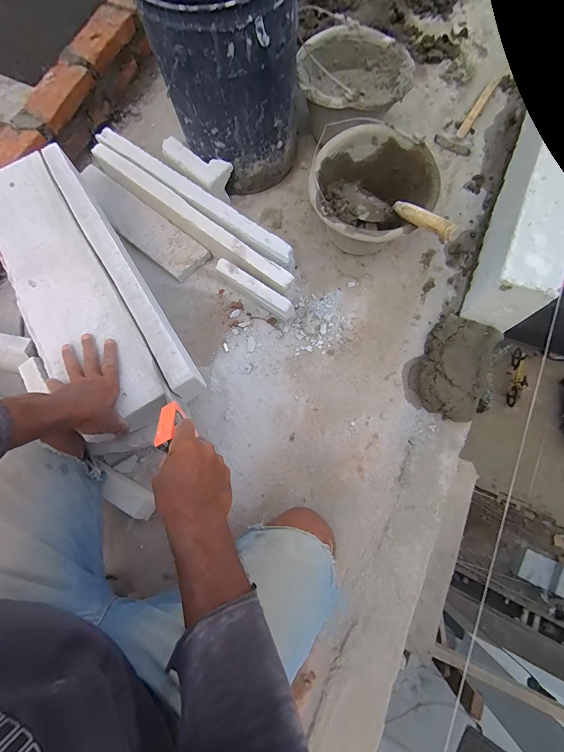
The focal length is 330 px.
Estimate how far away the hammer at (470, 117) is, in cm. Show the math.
Edges: (435, 143), (502, 78)
True size across the view ≈ 24.9 cm
Size in the image = √((502 − 435)² + (143 − 78)²) = 93 px
Depth = focal length × true size / size in the image = 330 × 24.9 / 93 = 88.4 cm
